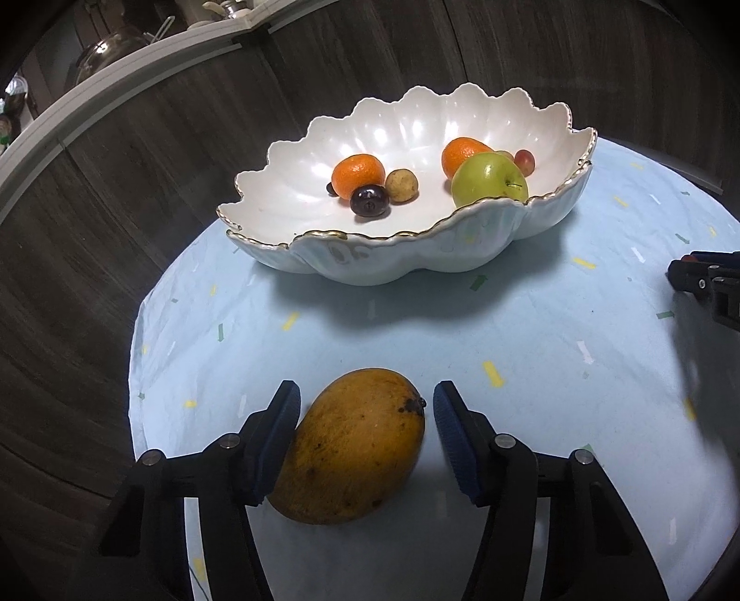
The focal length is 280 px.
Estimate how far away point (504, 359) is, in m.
0.122
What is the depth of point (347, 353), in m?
0.152
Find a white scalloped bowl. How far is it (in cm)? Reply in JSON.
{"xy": [397, 258], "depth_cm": 11.5}
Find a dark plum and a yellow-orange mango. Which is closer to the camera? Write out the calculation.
Dark plum: at (368, 199), depth ~ 19.4 cm
Yellow-orange mango: at (353, 444), depth ~ 8.9 cm
Compare the depths: 8.9 < 19.4
Closer: yellow-orange mango
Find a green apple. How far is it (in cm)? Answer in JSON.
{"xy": [489, 181], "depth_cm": 13.4}
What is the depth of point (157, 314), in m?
0.247
